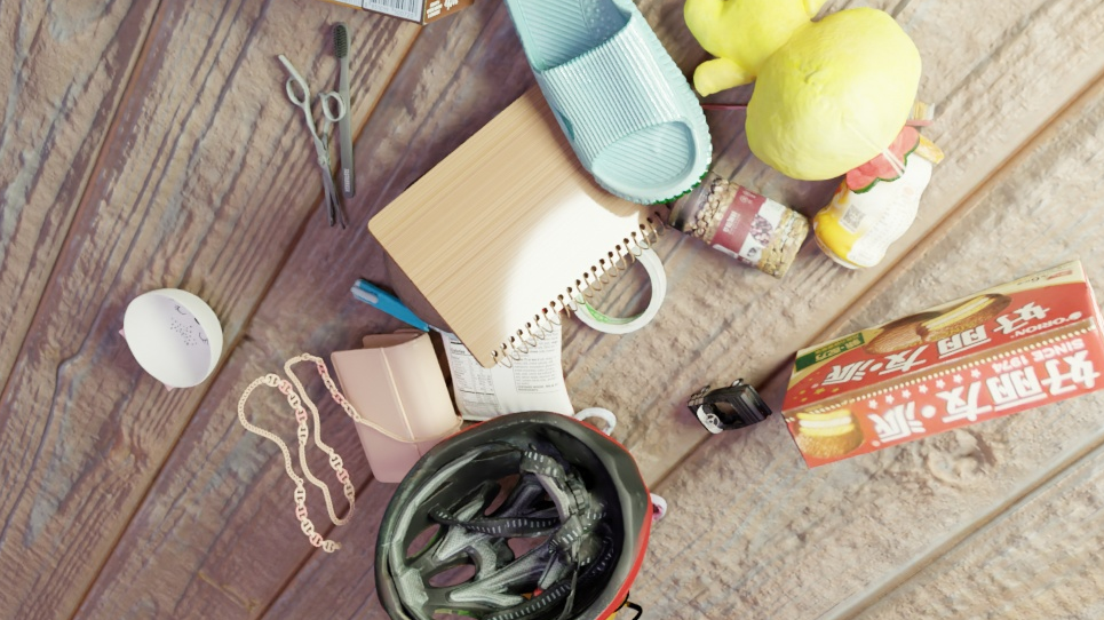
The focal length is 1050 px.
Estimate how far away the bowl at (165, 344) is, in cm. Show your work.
Edge pixels: (120, 334), (223, 334)
True span across the view ~ 11.4 cm
Span in the image = 223 - 120 = 103 px
Depth = focal length * true span / span in the image = 1050 * 11.4 / 103 = 116.2 cm
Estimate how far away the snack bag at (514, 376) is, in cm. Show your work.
Edge pixels: (451, 380), (562, 368)
True span across the view ~ 10.9 cm
Span in the image = sqrt((562 - 451)**2 + (380 - 368)**2) = 112 px
Depth = focal length * true span / span in the image = 1050 * 10.9 / 112 = 102.2 cm
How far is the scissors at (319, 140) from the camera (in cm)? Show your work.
Edge pixels: (284, 55), (341, 227)
True span across the view ~ 17.5 cm
Span in the image = sqrt((341 - 284)**2 + (227 - 55)**2) = 181 px
Depth = focal length * true span / span in the image = 1050 * 17.5 / 181 = 101.5 cm
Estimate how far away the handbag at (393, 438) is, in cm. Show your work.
Edge pixels: (254, 434), (429, 334)
True span across the view ~ 19.9 cm
Span in the image = sqrt((429 - 254)**2 + (434 - 334)**2) = 202 px
Depth = focal length * true span / span in the image = 1050 * 19.9 / 202 = 103.4 cm
